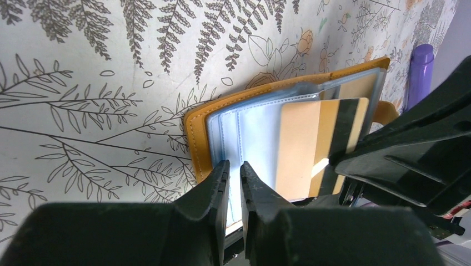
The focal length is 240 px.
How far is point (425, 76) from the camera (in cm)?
41.8
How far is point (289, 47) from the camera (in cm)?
16.2
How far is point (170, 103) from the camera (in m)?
0.114
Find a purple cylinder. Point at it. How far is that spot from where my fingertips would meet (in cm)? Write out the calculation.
Where the fingertips would meet: at (233, 165), depth ≈ 14.9 cm
Purple cylinder: at (420, 72), depth ≈ 41.2 cm
Ahead = object depth - fingertip depth = 41.2 - 14.9 = 26.3 cm
Right of the fingertips ≈ 32.3 cm
Down from the fingertips ≈ -12.9 cm
Straight-line distance = sqrt(ahead^2 + right^2 + down^2) = sqrt(26.3^2 + 32.3^2 + (-12.9)^2) = 43.6 cm
